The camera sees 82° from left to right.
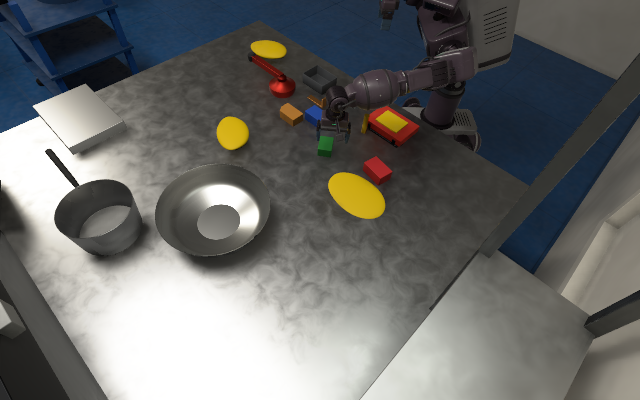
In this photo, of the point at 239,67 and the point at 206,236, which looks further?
the point at 239,67

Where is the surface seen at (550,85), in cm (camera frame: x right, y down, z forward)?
(211.0, -104.8, 339.7)

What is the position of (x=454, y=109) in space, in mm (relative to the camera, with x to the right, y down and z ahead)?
(726, -488, 2003)

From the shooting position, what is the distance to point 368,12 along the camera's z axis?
400.2cm

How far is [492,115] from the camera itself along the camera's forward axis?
3.102m

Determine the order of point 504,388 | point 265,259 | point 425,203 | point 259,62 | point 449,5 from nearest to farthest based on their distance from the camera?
1. point 504,388
2. point 265,259
3. point 425,203
4. point 449,5
5. point 259,62

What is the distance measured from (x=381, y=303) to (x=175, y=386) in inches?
24.06

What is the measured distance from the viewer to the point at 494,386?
2.176 ft

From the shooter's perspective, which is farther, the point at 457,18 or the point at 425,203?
the point at 457,18

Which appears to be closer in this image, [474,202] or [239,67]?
[474,202]

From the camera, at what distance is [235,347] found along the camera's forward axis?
3.385 ft

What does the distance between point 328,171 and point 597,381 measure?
38.72 inches

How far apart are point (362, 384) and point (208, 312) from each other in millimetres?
479

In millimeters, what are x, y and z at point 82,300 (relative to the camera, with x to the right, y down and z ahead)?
(-695, 294, 1086)

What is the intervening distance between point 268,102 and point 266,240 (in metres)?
0.704

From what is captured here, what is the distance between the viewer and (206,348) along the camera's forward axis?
102.6 centimetres

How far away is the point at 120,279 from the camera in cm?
113.0

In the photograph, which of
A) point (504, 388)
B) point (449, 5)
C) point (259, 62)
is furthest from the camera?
point (259, 62)

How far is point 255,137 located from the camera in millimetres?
1516

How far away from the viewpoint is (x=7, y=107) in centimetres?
284.5

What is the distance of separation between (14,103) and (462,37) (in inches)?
127.75

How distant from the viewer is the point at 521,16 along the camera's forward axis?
3.769 m

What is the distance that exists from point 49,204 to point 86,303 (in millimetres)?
425
